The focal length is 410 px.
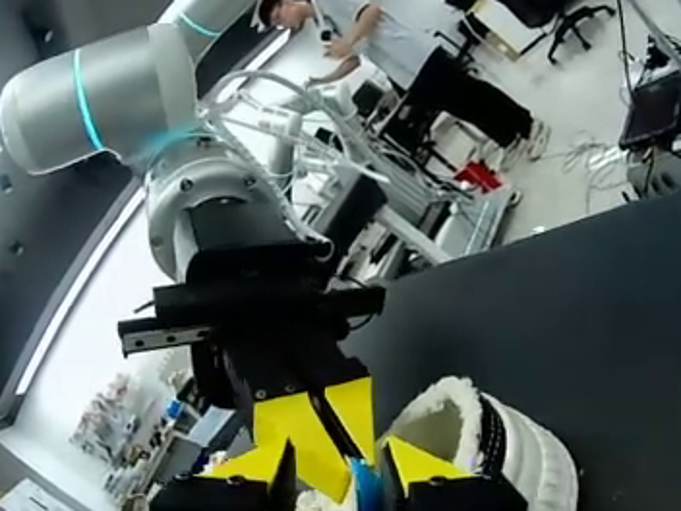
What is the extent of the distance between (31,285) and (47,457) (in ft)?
6.301

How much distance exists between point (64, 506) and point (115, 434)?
1.030 m

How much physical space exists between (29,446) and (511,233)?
5.006 meters

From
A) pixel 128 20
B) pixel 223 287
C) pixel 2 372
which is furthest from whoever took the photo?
pixel 2 372

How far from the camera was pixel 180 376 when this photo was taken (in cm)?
396.4

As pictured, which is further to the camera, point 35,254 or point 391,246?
point 35,254

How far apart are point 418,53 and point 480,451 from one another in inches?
89.72

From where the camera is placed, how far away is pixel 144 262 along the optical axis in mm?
4053

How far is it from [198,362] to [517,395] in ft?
0.516

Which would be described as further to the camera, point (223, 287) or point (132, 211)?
point (132, 211)

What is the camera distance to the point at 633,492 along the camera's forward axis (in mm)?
84

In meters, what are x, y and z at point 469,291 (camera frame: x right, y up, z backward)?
(0.085, -0.023, -0.262)

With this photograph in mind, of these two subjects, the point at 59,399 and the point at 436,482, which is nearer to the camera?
the point at 436,482

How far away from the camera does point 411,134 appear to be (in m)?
2.283

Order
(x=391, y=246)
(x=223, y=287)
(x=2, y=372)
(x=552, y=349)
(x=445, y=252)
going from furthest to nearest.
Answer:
(x=2, y=372)
(x=391, y=246)
(x=445, y=252)
(x=223, y=287)
(x=552, y=349)

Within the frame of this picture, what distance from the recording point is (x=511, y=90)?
306.3cm

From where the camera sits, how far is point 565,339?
157 mm

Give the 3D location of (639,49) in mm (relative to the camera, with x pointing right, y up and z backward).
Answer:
(1533, 1122, -1502)

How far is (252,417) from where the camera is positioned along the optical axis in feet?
0.435

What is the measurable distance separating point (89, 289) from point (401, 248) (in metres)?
3.465

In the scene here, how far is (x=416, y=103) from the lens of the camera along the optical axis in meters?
2.245

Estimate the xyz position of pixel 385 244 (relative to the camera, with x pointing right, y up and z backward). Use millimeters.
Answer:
(256, 62, -2306)

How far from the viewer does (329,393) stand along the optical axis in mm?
145
